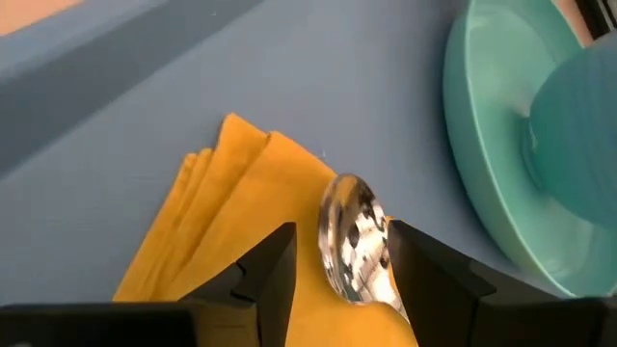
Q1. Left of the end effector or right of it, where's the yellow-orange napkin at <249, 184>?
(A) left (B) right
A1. (A) left

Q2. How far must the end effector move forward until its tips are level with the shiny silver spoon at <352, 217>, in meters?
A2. 0.012 meters.

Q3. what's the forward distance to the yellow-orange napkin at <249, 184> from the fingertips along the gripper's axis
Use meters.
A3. 0.010 meters.

